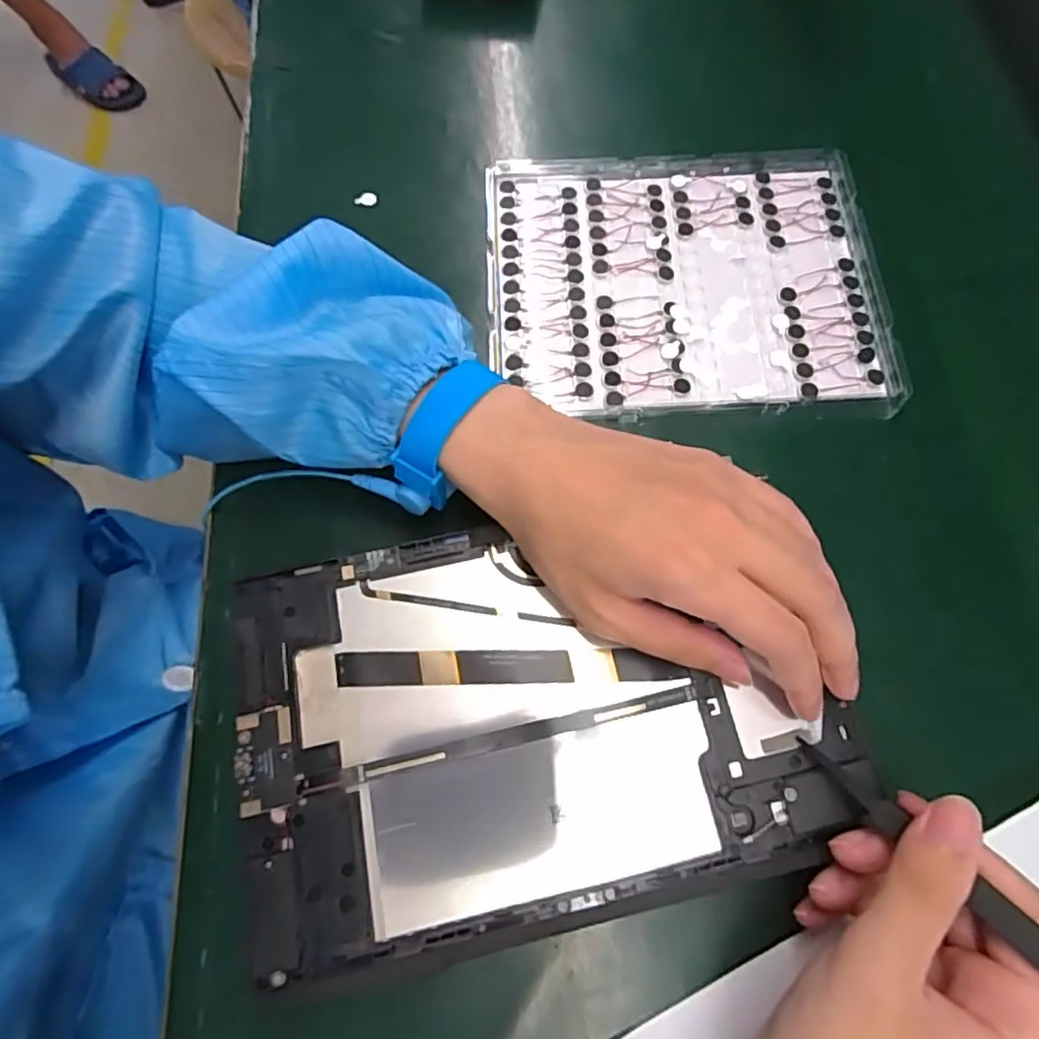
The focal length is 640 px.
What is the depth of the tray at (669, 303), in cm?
35.1
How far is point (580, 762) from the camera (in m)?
0.248
